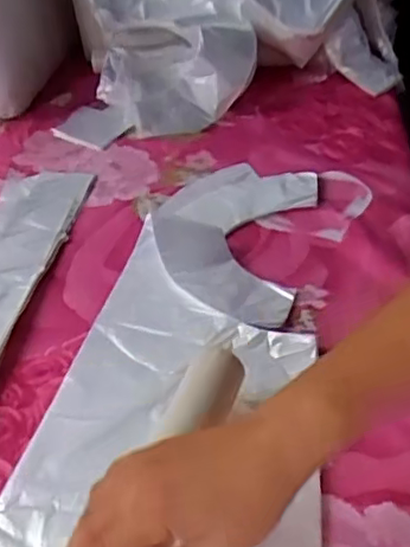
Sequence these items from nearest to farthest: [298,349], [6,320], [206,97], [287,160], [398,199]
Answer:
[298,349] < [6,320] < [398,199] < [287,160] < [206,97]

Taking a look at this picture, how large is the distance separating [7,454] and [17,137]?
465 millimetres

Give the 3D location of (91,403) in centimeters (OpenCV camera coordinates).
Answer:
(-8.4, 9.6, 51.2)

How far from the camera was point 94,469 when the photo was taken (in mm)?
474

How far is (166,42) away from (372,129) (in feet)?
0.99

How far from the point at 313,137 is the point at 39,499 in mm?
512

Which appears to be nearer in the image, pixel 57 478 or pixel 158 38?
pixel 57 478

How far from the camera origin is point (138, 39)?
92.6 centimetres

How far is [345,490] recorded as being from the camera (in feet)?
1.45

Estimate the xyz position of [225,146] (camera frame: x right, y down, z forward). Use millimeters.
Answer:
(24, -150, 794)

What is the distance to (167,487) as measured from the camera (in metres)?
0.35

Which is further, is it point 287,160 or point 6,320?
point 287,160

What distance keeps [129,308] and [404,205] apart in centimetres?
29.4

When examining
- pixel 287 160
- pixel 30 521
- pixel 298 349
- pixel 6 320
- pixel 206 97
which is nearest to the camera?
pixel 30 521

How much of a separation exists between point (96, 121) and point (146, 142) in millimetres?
95

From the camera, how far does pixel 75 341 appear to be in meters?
0.57

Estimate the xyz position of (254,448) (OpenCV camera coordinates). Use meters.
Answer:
(0.025, 0.089, 0.353)

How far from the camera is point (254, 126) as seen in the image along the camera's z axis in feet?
2.71

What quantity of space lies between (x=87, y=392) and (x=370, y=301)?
242 millimetres

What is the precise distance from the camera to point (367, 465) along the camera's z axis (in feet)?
1.49

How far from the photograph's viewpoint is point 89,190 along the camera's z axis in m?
0.74

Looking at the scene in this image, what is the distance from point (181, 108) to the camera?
81.7 centimetres

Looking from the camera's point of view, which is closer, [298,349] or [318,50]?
[298,349]
